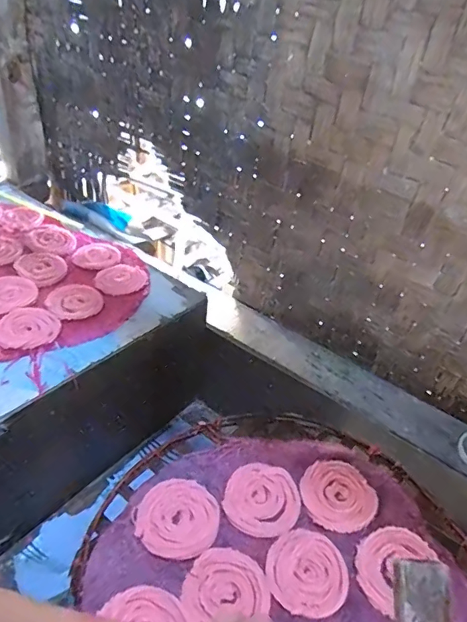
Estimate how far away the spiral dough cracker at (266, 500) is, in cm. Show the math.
Opposite edges: (221, 501), (300, 501)
Actual size ≈ 8.5 cm
Size in pixels = 300 − 221 = 79 px
Focal length ≈ 450 px
Depth = focal length × actual size / size in pixels = 450 × 8.5 / 79 = 48.4 cm
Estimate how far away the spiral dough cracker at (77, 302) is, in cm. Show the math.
Opposite edges: (44, 303), (103, 300)
Actual size ≈ 8.9 cm
Size in pixels = √((103 − 44)² + (303 − 300)²) = 59 px
Depth = focal length × actual size / size in pixels = 450 × 8.9 / 59 = 67.9 cm
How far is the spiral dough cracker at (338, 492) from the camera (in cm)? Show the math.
Opposite edges: (301, 498), (378, 498)
Actual size ≈ 8.5 cm
Size in pixels = 378 − 301 = 77 px
Depth = focal length × actual size / size in pixels = 450 × 8.5 / 77 = 49.7 cm
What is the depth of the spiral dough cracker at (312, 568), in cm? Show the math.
Opposite edges: (306, 529), (306, 617)
Actual size ≈ 8.5 cm
Size in pixels = 617 − 529 = 88 px
Depth = focal length × actual size / size in pixels = 450 × 8.5 / 88 = 43.5 cm
